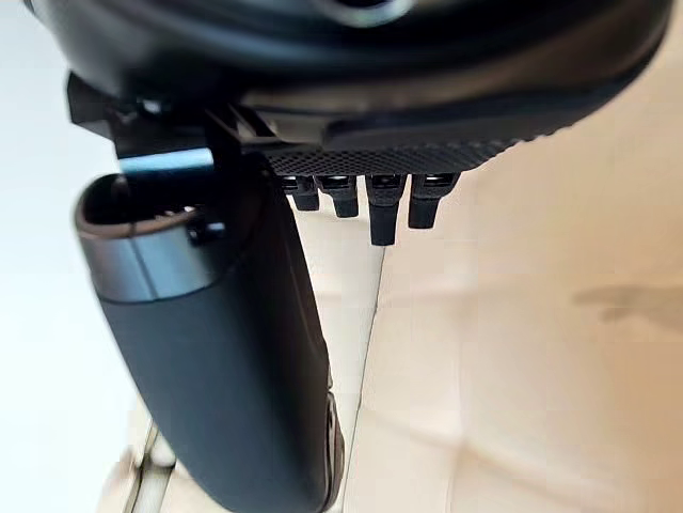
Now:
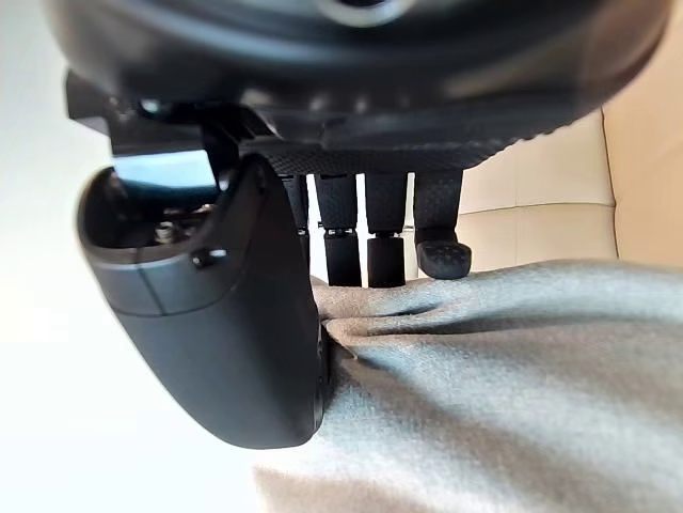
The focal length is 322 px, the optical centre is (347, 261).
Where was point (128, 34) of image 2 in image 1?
on the gripper
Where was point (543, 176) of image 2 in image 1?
hidden
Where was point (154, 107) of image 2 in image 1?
on the gripper
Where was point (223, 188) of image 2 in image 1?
moved
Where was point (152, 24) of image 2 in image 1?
on the gripper
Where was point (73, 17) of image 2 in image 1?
on the gripper
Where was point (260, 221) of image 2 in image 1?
on the gripper
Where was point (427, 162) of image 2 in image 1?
on the gripper
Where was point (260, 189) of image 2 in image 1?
on the gripper
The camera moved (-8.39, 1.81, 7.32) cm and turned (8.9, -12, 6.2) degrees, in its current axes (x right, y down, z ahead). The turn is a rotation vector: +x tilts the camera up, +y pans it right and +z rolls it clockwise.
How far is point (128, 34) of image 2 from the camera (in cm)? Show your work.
In image 1: it moves with the camera, so can't triangulate
Depth by eye ≈ 4.0 cm
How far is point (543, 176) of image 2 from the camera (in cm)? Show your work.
In image 1: hidden, so can't triangulate
Depth by eye ≈ 56.0 cm
